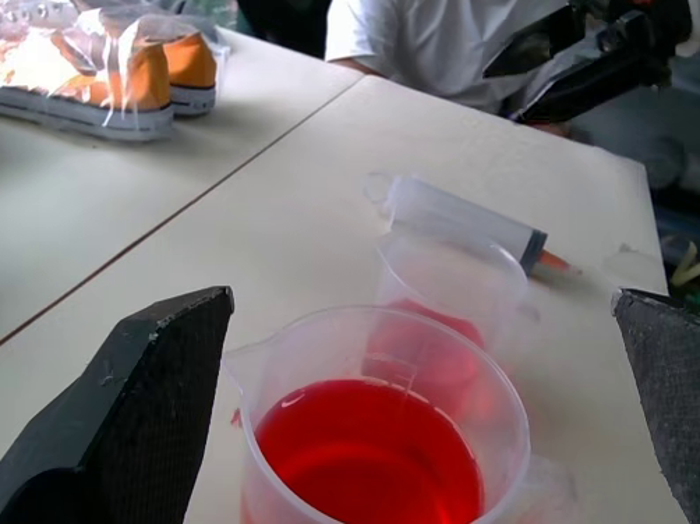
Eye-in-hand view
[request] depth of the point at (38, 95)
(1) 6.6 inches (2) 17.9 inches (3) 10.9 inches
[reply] (2) 17.9 inches
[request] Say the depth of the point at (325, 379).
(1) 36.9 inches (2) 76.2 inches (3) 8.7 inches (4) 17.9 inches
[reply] (3) 8.7 inches
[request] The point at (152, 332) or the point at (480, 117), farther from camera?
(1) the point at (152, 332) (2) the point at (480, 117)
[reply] (2) the point at (480, 117)
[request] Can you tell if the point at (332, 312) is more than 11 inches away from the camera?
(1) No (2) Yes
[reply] (1) No
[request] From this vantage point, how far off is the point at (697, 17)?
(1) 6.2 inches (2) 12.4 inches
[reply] (2) 12.4 inches
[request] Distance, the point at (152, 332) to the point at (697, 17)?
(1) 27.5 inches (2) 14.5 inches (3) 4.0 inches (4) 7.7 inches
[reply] (2) 14.5 inches
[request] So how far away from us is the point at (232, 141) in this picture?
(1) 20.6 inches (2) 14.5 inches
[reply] (1) 20.6 inches
